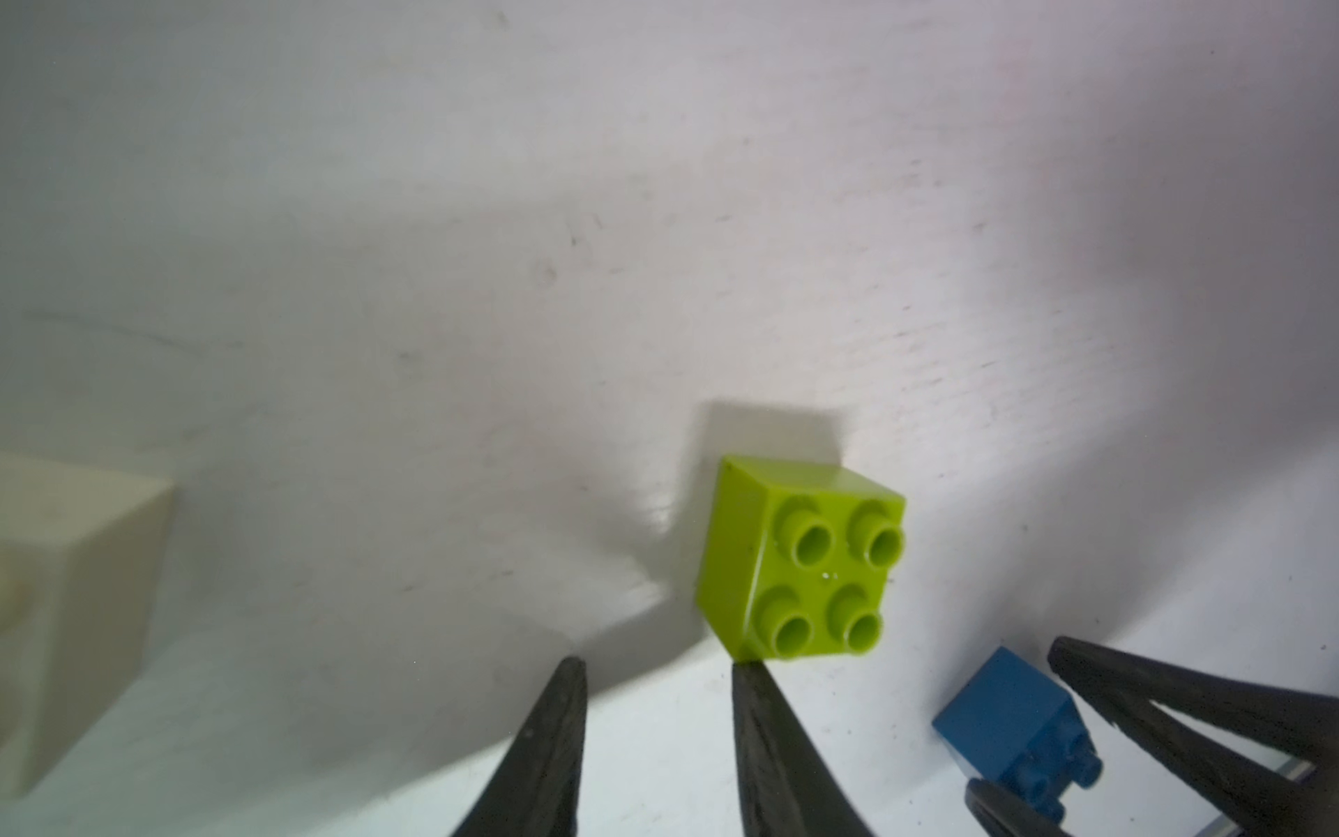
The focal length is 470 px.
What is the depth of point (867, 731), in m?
0.129
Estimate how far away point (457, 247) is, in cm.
7.2
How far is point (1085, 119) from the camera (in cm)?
10.6
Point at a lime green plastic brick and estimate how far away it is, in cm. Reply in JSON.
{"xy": [806, 524], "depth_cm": 8.2}
